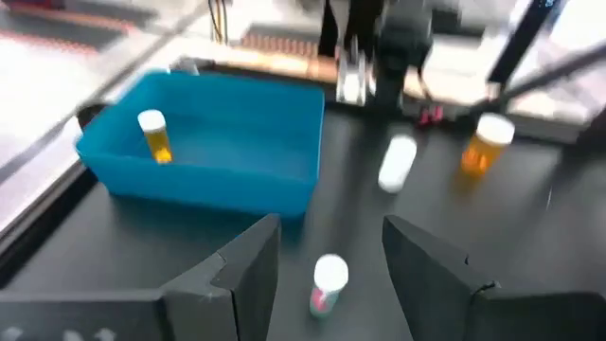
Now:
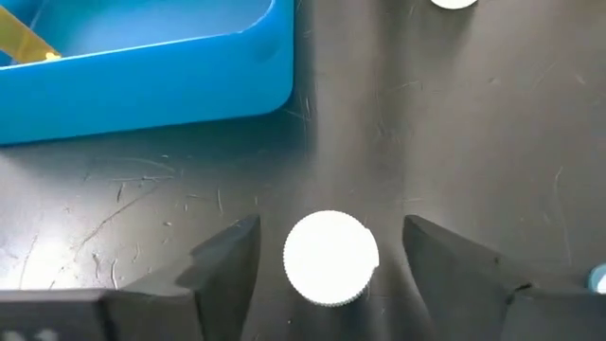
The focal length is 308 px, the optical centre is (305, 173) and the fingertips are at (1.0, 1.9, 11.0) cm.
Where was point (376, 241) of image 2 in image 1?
[348, 270]
